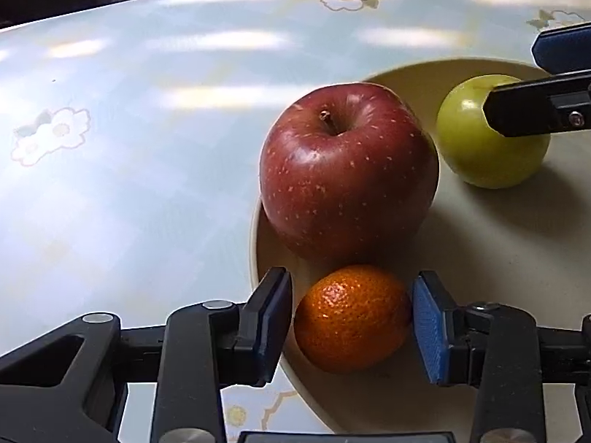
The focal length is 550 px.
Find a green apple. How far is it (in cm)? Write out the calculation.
Pixel: (482, 155)
Edges: (462, 81), (514, 186)
Size in the image = √((514 - 462)² + (186 - 81)²) = 117 px
Real size ≈ 4.8 cm
Distance from the camera = focal length · real size / size in the image = 550 · 4.8 / 117 = 22.6 cm
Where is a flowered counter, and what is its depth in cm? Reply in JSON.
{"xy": [66, 185], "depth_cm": 23.2}
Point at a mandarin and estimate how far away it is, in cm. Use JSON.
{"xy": [352, 320], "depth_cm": 14.5}
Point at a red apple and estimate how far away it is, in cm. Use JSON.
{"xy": [349, 179], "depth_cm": 16.5}
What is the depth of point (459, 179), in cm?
23.7
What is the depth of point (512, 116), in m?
0.187
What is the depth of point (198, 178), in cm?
23.9
